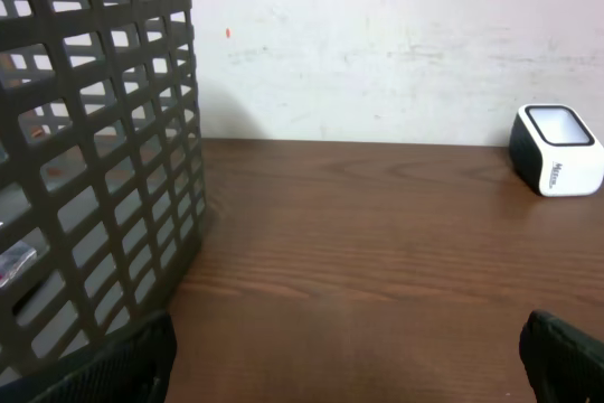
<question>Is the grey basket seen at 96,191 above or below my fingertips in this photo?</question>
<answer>The grey basket seen at 96,191 appears above the fingertips in the photo.</answer>
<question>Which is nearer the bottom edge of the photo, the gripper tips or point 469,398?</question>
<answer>Point 469,398 is nearer the bottom of the photo than the gripper tips.</answer>
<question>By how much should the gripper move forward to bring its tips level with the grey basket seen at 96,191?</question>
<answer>Roughly 101 mm ahead of the tips.</answer>
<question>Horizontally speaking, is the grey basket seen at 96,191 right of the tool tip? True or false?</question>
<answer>False.</answer>
